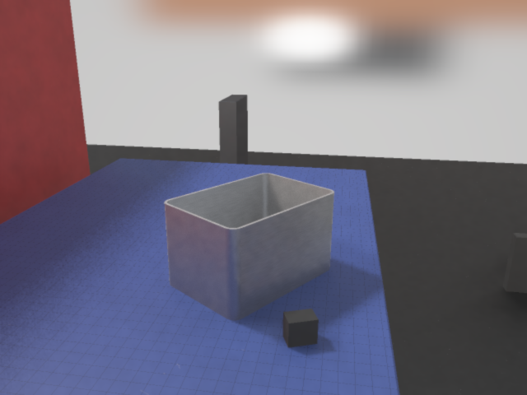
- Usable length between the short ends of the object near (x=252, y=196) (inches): 7
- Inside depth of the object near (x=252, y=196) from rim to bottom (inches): 4
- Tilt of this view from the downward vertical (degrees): 71
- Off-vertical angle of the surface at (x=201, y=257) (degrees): 0
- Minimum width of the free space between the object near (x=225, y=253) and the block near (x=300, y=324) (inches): 2
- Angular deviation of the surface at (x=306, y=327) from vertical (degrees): 0
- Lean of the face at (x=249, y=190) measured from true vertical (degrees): 0
